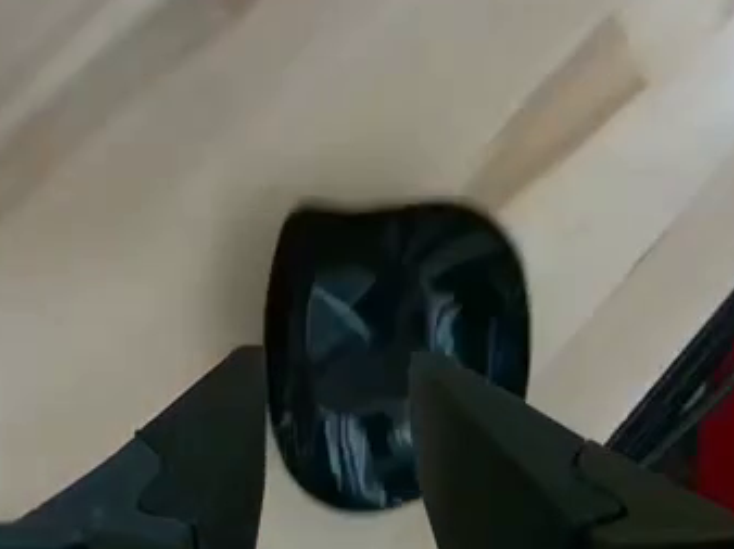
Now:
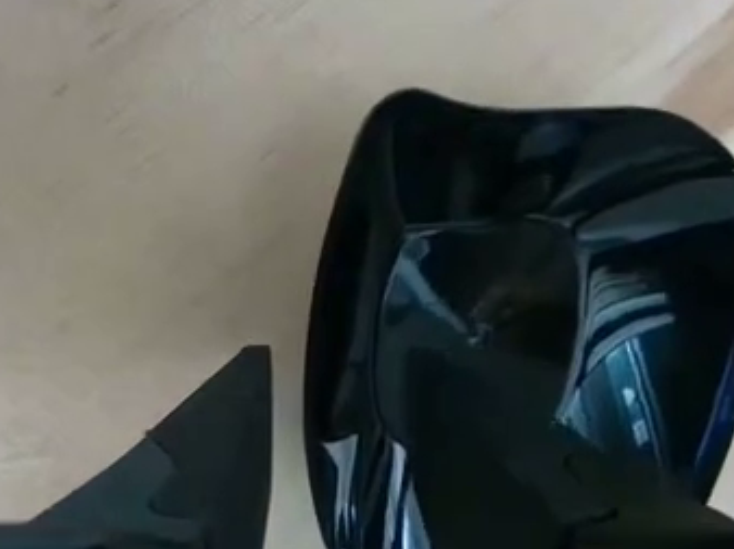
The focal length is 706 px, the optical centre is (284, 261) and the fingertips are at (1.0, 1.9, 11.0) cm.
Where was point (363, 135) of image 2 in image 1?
[286, 230]
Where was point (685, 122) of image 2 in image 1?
[463, 206]
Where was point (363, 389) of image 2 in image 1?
[301, 380]
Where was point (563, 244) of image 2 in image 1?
[413, 277]
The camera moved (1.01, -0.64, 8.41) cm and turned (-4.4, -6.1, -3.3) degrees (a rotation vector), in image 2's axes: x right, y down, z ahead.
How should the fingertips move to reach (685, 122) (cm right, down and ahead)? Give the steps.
Same point in image 1: (463, 206)
Lens distortion: small
With the camera's turn undone = (463, 206) rotated by (4.4, 6.1, 3.3) degrees = (552, 161)
Shift in x = 552 - 685 = -133 px
Pixels from centre = 552 - 284 = 268 px
Depth = (focal length × move right - pixels from centre × move ahead) / shift = (706 × 1.01 - 268 × 8.41) / (-133) = (713.06 - 2253.88) / (-133) = -1540.82 / (-133) = 11.6 cm
Right of the camera = (x - centre x) × depth / focal length = (685 - 284) × 11.6 / 706 = 6.6 cm
Down from the camera = (y - centre y) × depth / focal length = (122 - 261) × 11.6 / 706 = -2.3 cm
Offset = (right, down, depth) - fingertips = (6.6, -2.3, 11.6) - (1.0, 1.9, 11.0) = (5.6, -4.2, 0.6) cm
If I closed now, would that point be between the fingertips? no
